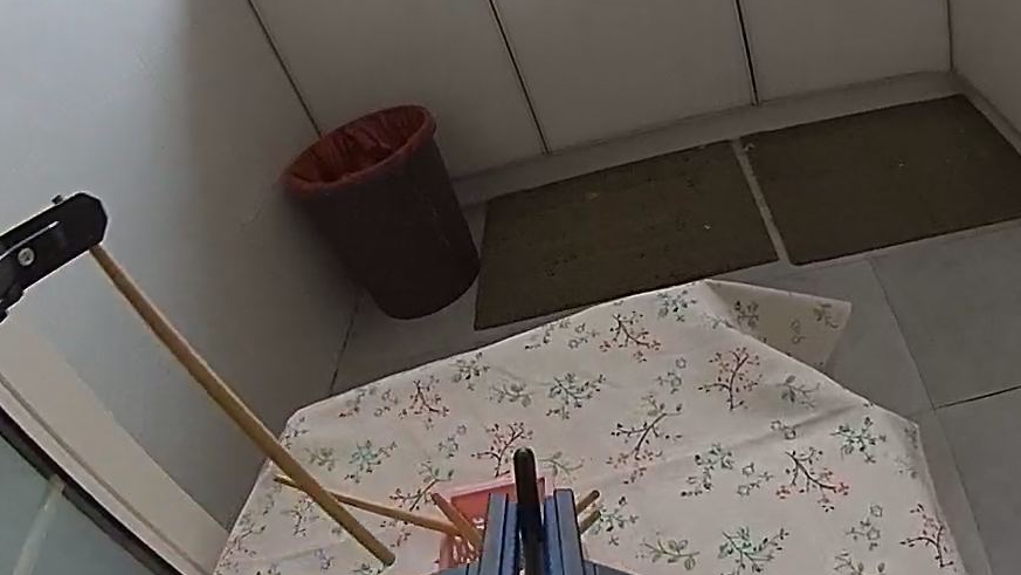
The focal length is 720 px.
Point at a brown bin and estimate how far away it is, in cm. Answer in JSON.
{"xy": [387, 211], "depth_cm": 109.5}
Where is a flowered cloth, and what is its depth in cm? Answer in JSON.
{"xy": [732, 457], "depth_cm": 54.2}
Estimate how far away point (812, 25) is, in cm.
112.0
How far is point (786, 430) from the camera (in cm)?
54.0
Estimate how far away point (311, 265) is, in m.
1.21
